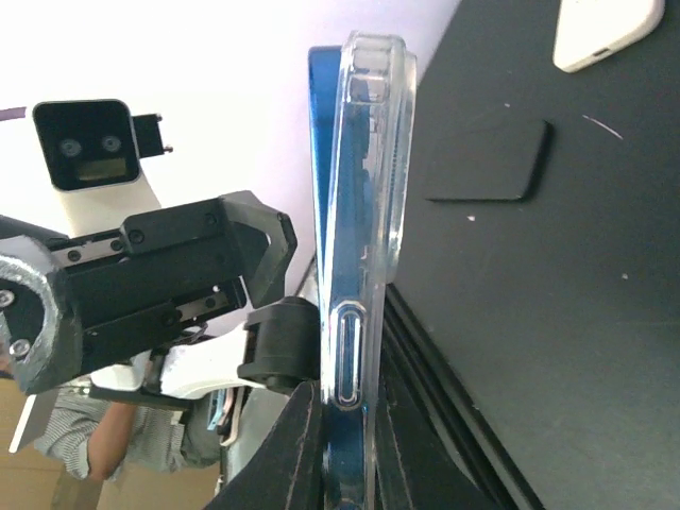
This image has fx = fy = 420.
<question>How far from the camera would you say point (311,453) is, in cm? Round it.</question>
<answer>6 cm</answer>
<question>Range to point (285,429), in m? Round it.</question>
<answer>0.07 m</answer>
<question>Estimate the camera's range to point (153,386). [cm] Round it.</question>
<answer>52 cm</answer>
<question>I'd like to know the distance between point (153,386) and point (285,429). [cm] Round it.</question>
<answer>52 cm</answer>
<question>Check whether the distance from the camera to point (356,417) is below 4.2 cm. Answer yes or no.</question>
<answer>no</answer>
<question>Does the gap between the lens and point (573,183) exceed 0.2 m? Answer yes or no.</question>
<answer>yes</answer>
